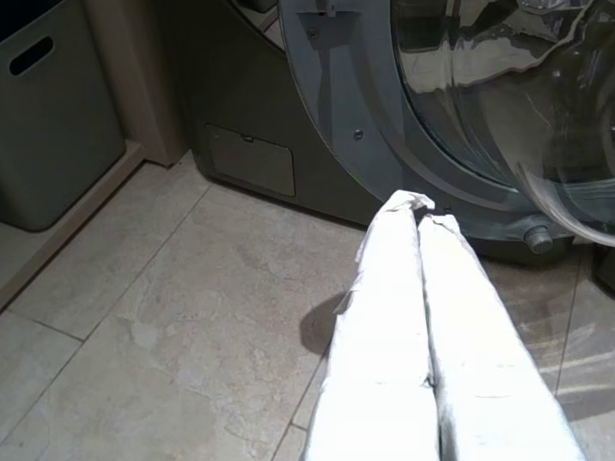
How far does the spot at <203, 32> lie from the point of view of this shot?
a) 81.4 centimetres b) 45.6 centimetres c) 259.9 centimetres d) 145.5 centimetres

a

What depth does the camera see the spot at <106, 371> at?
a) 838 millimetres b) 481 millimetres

a

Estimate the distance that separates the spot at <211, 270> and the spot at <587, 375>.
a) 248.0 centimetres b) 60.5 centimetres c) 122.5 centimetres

b

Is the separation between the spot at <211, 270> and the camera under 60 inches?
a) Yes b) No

a

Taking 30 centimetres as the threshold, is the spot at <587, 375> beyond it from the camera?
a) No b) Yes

b

